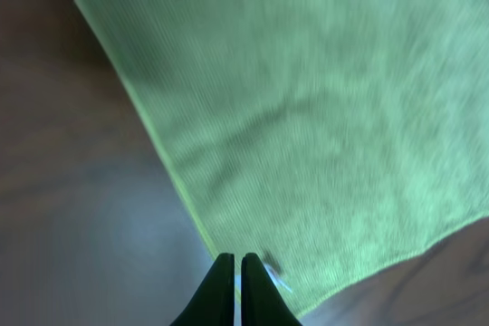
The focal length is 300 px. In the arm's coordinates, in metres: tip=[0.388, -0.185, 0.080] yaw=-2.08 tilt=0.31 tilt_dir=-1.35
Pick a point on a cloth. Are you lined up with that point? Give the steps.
Cloth: at (330, 108)
Spot straight below the gripper: (199, 182)
Offset right in the picture ≈ 0.084 m
Offset up in the picture ≈ 0.045 m
Picture right, in the arm's axes = (cos(yaw), sin(yaw)) = (cos(-2.08), sin(-2.08)) = (-0.487, -0.873)
Picture up, in the arm's axes = (-sin(yaw), cos(yaw)) = (0.873, -0.487)
Move = offset right × picture right + offset up × picture up = 0.084 × (-0.487, -0.873) + 0.045 × (0.873, -0.487) = (-0.002, -0.095) m
New position = tip + move = (0.388, -0.185) + (-0.002, -0.095) = (0.386, -0.280) m
Distance to move = √((-0.002)² + (-0.095)²) = 0.095 m
Lined up (within 0.02 m)? 0.095 ≥ 0.02, so no
